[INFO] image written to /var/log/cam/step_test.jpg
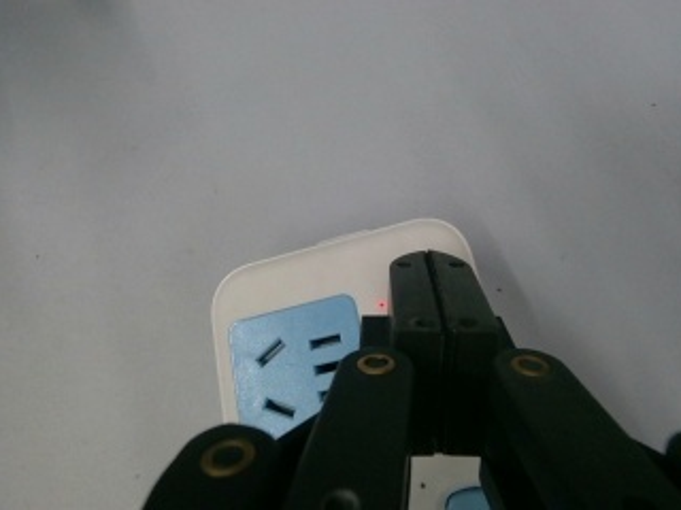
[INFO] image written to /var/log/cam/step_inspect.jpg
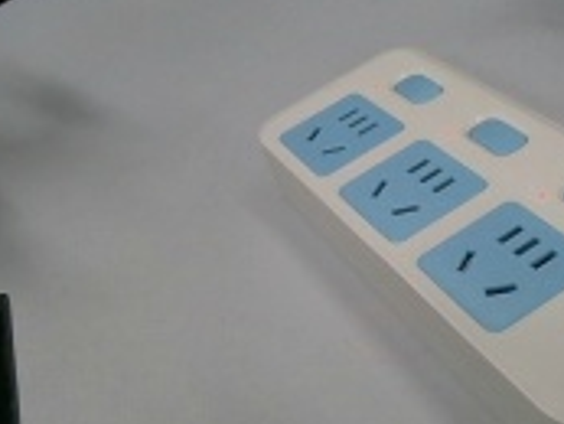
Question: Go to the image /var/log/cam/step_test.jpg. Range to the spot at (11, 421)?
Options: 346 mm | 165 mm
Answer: 165 mm

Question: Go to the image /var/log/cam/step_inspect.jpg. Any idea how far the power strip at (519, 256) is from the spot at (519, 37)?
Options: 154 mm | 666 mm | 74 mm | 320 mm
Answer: 154 mm

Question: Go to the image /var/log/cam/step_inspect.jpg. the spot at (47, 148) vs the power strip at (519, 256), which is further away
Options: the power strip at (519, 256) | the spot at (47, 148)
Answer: the spot at (47, 148)

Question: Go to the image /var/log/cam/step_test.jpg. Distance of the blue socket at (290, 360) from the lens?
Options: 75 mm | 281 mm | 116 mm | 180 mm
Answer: 116 mm

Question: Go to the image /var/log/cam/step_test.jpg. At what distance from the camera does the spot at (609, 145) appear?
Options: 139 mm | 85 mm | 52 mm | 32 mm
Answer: 139 mm

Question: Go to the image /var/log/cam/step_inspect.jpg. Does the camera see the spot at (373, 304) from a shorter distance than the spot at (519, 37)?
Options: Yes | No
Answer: Yes

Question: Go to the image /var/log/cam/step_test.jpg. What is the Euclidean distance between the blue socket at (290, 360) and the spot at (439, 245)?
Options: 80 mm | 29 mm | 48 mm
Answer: 48 mm

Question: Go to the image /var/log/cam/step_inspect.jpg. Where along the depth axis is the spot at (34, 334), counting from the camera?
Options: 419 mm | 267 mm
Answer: 267 mm

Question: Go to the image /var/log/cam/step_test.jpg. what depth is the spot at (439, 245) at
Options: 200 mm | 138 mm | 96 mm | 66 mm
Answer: 96 mm

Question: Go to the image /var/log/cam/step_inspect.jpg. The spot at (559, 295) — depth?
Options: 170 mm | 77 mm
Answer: 170 mm

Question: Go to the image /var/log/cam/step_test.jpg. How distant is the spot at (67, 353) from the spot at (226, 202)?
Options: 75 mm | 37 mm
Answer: 75 mm

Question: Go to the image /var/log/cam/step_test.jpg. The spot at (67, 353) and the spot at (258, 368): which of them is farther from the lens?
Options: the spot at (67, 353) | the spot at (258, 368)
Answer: the spot at (67, 353)

